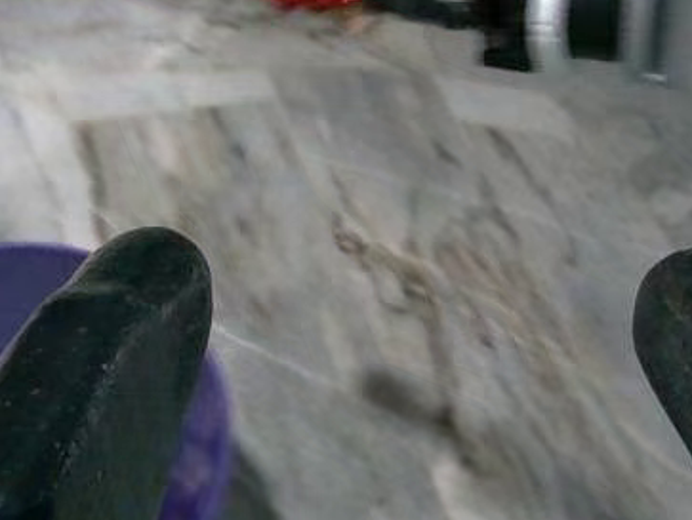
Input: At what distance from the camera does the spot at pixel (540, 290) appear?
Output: 118.2 cm
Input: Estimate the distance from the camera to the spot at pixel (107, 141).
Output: 102.3 cm
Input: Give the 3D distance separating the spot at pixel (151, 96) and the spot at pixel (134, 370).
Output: 107.6 cm
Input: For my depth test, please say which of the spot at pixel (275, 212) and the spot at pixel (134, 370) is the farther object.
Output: The spot at pixel (275, 212)
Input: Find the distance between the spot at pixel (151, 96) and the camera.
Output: 109.0 cm
